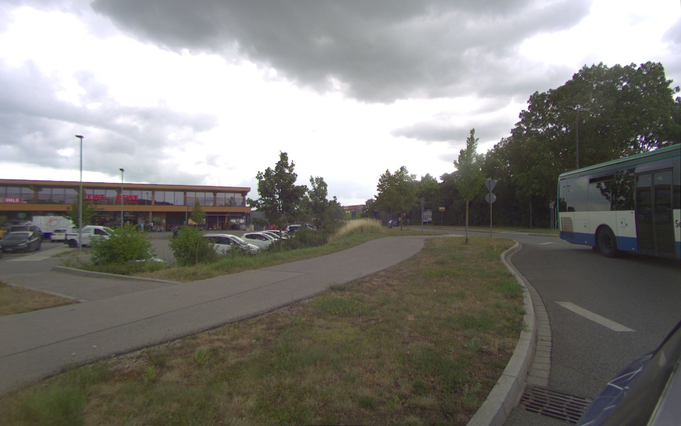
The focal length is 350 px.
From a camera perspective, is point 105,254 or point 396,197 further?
point 396,197

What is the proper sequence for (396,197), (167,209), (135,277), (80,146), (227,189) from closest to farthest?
(135,277) < (80,146) < (396,197) < (167,209) < (227,189)

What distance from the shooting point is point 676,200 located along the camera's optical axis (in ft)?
27.7

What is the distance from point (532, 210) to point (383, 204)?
747 inches

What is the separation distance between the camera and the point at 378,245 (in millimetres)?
15769

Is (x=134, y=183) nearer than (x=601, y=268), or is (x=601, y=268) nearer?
(x=601, y=268)

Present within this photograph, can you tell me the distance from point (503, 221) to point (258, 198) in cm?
3845

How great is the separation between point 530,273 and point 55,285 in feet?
36.3

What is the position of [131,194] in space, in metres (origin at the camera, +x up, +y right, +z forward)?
(2.58, -36.99, 63.70)

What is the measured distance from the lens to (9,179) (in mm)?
54527

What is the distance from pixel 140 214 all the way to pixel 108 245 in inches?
2134

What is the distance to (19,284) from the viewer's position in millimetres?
7297

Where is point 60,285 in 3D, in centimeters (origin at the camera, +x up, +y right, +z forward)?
(-165, -614, 785)

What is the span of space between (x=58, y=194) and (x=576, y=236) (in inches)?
2838

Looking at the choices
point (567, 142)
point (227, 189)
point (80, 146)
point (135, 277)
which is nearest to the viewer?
point (135, 277)

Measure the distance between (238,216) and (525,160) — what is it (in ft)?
171

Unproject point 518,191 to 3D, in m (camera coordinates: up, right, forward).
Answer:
(2.00, 21.83, 42.05)

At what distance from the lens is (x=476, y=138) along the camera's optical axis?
16836mm

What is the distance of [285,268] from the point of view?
9181mm

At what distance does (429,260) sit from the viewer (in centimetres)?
1019

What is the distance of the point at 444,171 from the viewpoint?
7022 cm

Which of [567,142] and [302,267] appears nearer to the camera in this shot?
[302,267]

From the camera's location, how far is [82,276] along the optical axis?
925 centimetres
